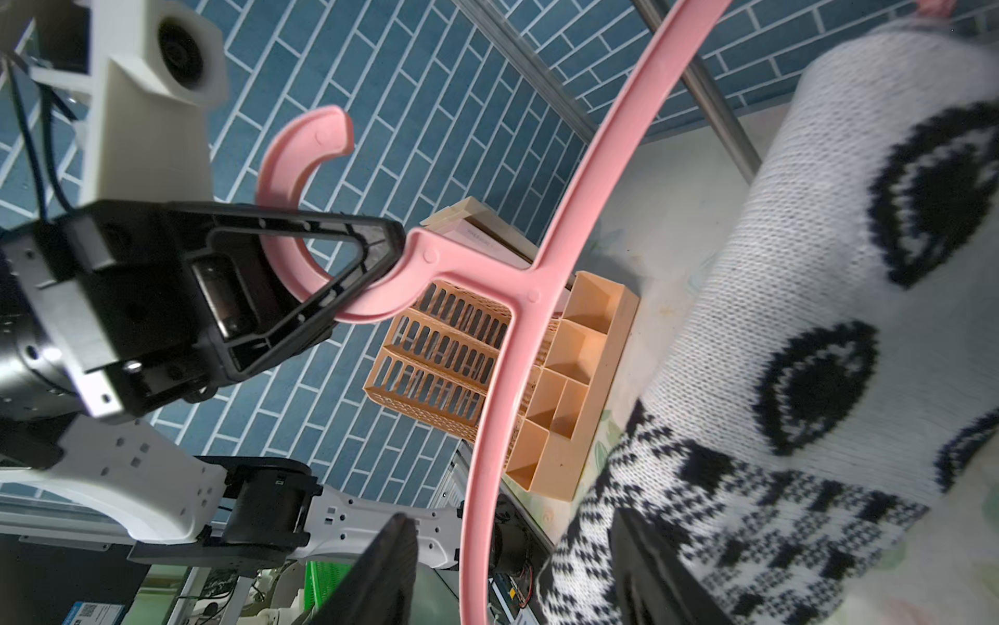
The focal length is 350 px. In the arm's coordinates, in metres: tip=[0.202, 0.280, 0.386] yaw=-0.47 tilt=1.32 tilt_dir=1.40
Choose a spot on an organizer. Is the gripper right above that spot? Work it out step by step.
Organizer: at (549, 452)
Spot straight below the gripper: (852, 610)
Gap right in the picture ~ -0.246 m
Gap up in the picture ~ 0.176 m
Picture right, in the arm's axes = (cos(yaw), sin(yaw)) = (cos(-0.47), sin(-0.47)) = (0.892, -0.453)
Picture up, in the arm's axes = (-sin(yaw), cos(yaw)) = (0.453, 0.892)
Move = gap right * picture right + gap up * picture up = -0.246 * (0.892, -0.453) + 0.176 * (0.453, 0.892) = (-0.140, 0.268) m
Goal = tip + move = (0.202, 0.280) + (-0.140, 0.268) = (0.062, 0.548) m
Distance to move = sqrt((-0.140)**2 + 0.268**2) = 0.302 m
Lined up (within 0.02 m)? 0.302 >= 0.02, so no
